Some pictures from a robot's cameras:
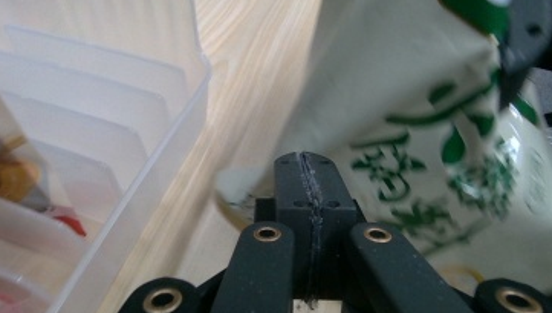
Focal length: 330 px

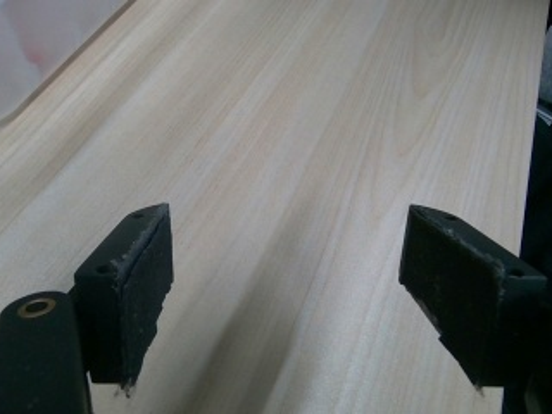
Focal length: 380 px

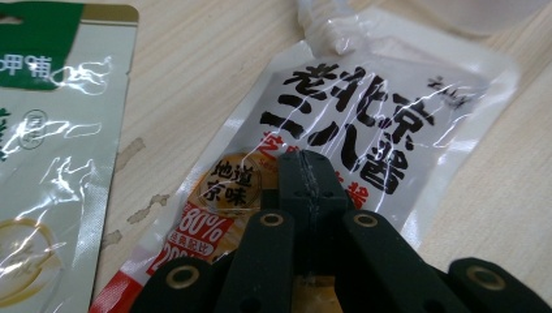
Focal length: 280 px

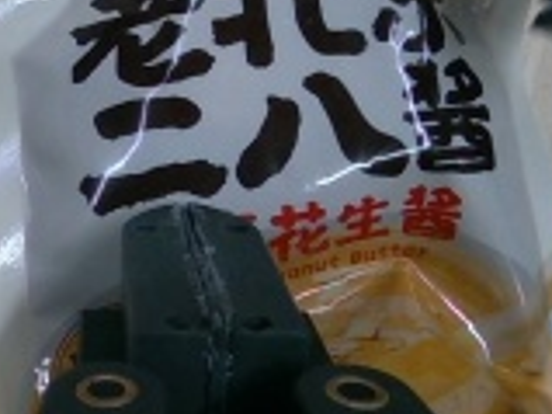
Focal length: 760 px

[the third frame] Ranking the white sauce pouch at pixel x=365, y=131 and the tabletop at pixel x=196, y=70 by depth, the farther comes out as the tabletop.
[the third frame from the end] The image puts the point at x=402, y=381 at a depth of 13.9 cm.
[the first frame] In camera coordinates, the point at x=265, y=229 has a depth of 7.3 cm.
